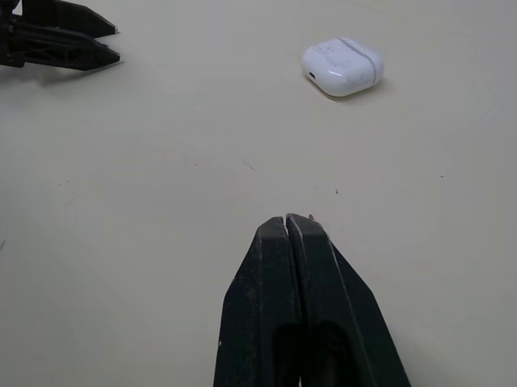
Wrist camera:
A gripper closing on the earbud case near column 342, row 67 needs an opening of about 5 cm.
From where the picture was taken, the earbud case near column 342, row 67 is about 21 cm away.
